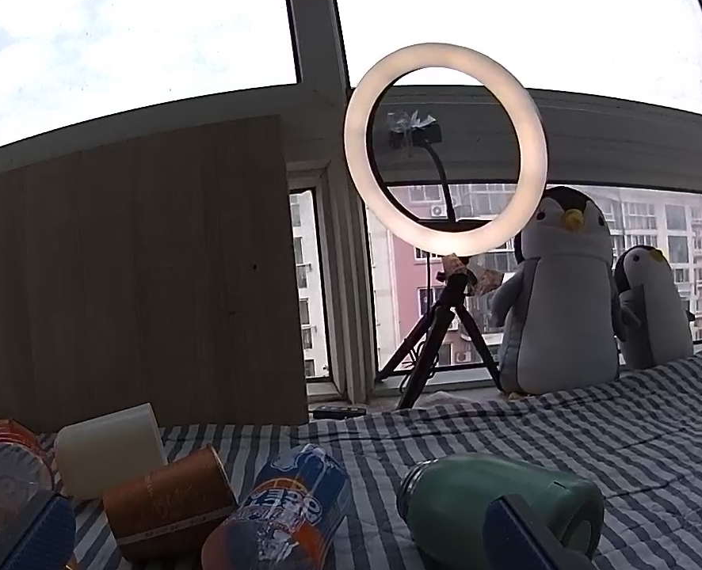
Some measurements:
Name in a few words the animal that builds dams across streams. The beaver
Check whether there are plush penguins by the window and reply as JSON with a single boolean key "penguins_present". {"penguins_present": true}
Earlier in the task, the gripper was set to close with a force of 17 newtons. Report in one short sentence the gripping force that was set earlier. The gripping force was set to 17 newtons.
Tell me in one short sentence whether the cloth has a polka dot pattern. No, the cloth is striped.
Of the brown cup at (166, 508) and the orange soda bottle at (278, 532), which one is farther from the camera? the brown cup
More than 10 cm between the camera and the green flask at (456, 512)? yes
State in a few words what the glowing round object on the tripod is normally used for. Lighting photos or videos
